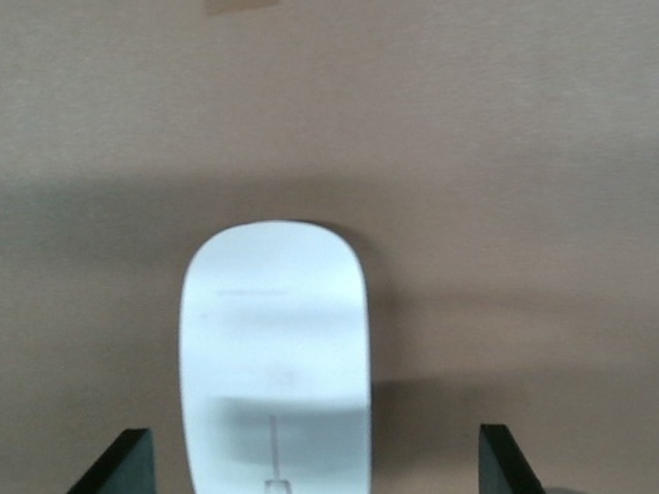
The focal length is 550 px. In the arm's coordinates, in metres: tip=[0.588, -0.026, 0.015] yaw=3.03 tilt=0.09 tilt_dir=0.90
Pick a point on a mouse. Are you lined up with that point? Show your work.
Mouse: at (274, 361)
Spot straight below the gripper: (321, 426)
Gap right in the image ≈ -0.013 m
Gap up in the image ≈ 0.021 m
Image right, in the arm's axes = (cos(yaw), sin(yaw)) = (cos(3.03), sin(3.03)) = (-0.994, 0.111)
Image up, in the arm's axes = (-sin(yaw), cos(yaw)) = (-0.111, -0.994)
Move = gap right * image right + gap up * image up = -0.013 * (-0.994, 0.111) + 0.021 * (-0.111, -0.994) = (0.011, -0.022) m
Target = tip + move = (0.588, -0.026) + (0.011, -0.022) = (0.599, -0.048) m
Length of the move = sqrt(0.011^2 + (-0.022)^2) = 0.025 m
Lined up (within 0.02 m)? 0.025 >= 0.02, so no
